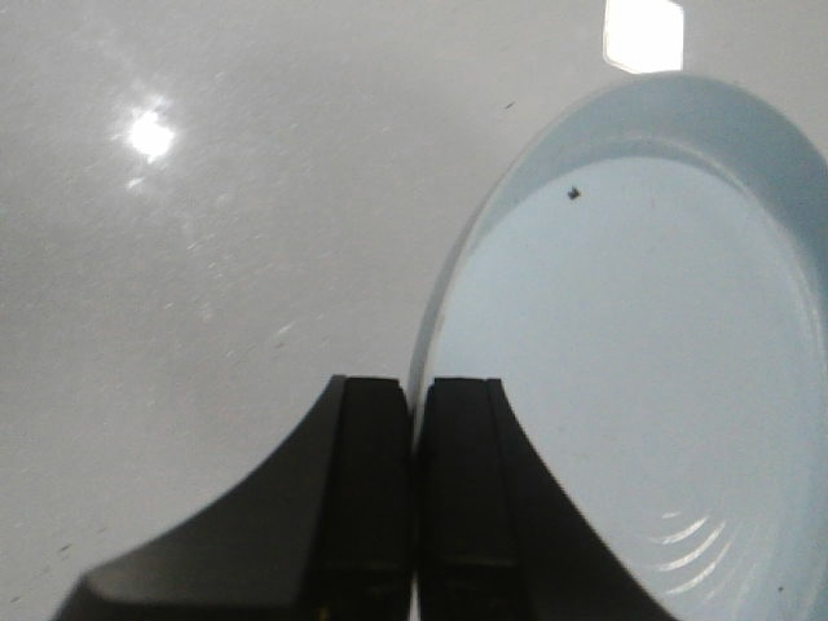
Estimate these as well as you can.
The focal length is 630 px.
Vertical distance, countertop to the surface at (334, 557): 164 mm.
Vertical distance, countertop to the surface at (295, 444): 145 mm.
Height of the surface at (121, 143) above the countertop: 0 mm.
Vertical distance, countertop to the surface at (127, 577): 165 mm.
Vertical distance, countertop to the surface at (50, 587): 0 mm.
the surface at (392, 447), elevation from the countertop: 149 mm.
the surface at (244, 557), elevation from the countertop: 165 mm.
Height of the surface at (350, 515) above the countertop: 159 mm.
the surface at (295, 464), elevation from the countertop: 150 mm.
